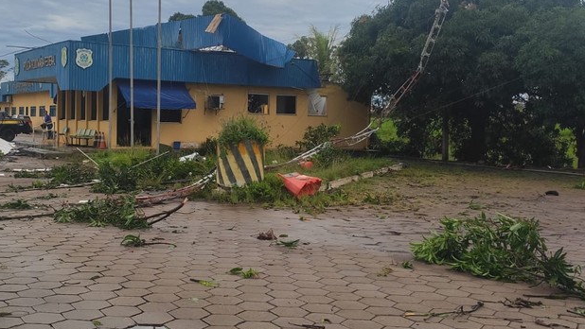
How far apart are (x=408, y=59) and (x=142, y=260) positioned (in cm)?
1821

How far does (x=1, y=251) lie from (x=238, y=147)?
547 centimetres

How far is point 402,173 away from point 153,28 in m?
16.8

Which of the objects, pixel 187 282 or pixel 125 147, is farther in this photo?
pixel 125 147

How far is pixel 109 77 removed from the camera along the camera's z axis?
76.1 ft

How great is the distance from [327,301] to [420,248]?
208 centimetres

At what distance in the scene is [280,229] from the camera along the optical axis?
8561 millimetres

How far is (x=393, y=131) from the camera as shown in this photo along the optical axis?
33267 mm

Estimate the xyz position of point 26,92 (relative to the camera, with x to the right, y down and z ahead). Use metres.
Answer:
(-19.16, -5.23, 42.37)

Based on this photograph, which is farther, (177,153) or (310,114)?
(310,114)

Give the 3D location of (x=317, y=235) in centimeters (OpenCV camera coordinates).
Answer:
(32, 94, 813)

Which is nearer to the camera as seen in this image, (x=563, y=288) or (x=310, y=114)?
(x=563, y=288)

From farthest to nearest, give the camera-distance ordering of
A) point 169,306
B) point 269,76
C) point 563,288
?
point 269,76, point 563,288, point 169,306

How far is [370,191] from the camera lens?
1289 cm

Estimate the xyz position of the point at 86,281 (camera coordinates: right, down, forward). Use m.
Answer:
(-1.82, 1.04, 5.27)

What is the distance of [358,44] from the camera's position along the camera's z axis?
85.5 feet

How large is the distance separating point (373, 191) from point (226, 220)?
4.68 metres

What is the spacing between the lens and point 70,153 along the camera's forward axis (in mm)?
22565

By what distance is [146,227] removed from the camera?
814 centimetres

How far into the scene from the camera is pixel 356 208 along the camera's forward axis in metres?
11.0

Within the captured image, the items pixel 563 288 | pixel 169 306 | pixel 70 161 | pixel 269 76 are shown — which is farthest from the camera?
pixel 269 76

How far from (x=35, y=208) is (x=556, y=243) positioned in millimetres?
7667

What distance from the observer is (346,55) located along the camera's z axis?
88.0 feet
